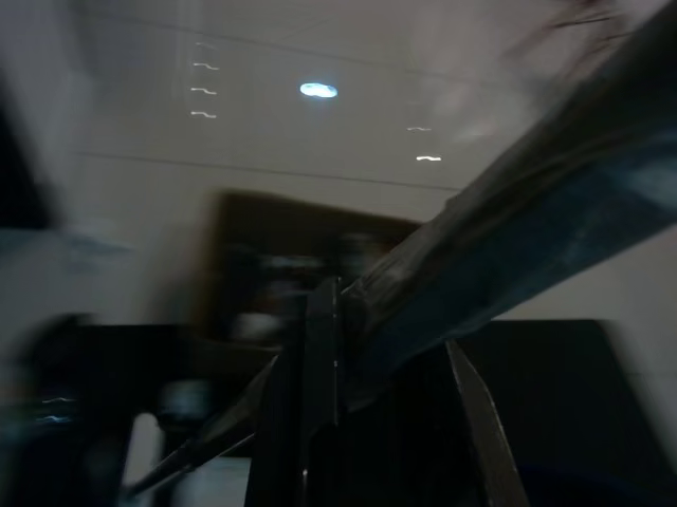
I need to know if the surface at (457, 321) is closer than 100 mm to the camera.
Yep.
Distance, the surface at (136, 241) to the surface at (523, 182)? In mm, please.
It comes to 848 mm.
Does this frame include the long dark handle-like bar?
Yep.
